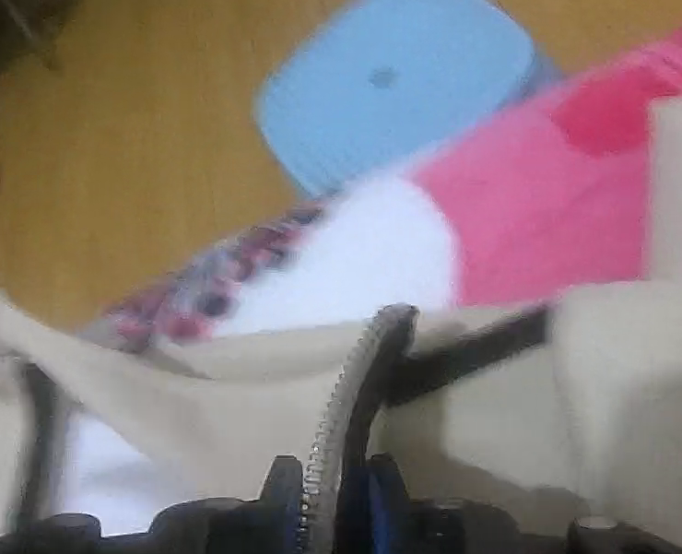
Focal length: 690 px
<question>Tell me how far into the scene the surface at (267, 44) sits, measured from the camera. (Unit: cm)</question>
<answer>121.0</answer>
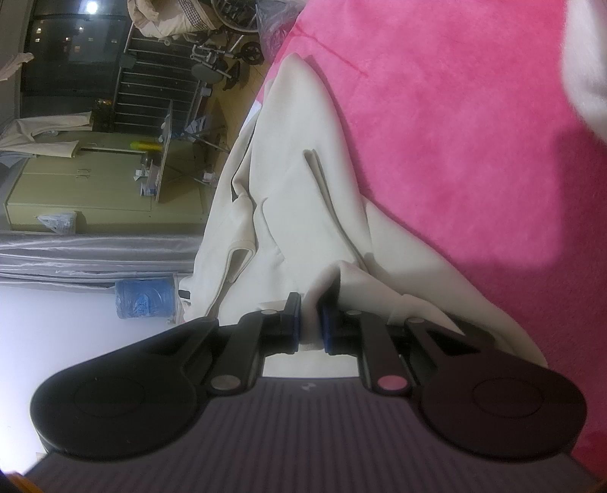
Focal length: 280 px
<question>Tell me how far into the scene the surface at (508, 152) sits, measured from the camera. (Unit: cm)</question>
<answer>9.2</answer>
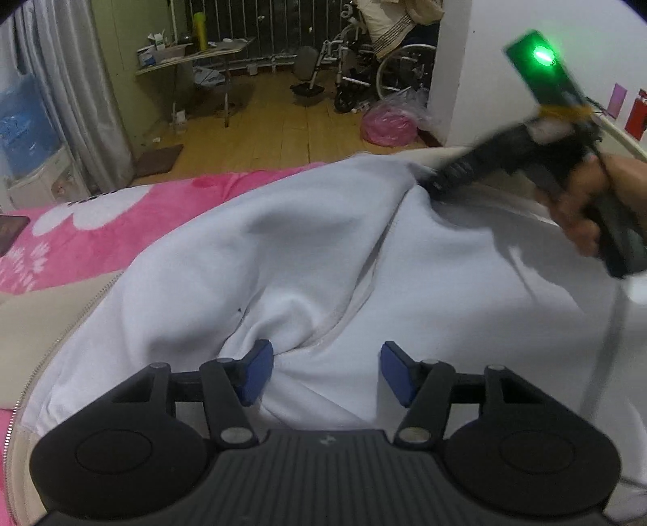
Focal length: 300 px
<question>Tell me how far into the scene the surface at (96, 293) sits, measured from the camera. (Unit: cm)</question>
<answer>19.7</answer>
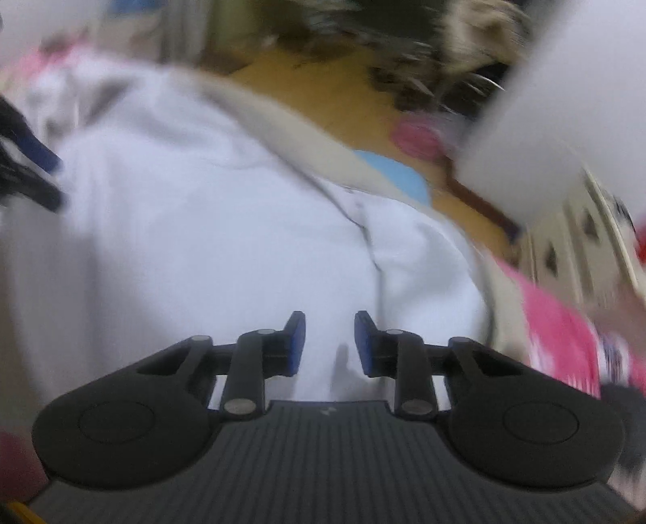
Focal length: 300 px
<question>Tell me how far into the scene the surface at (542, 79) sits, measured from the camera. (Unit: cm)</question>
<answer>74.8</answer>
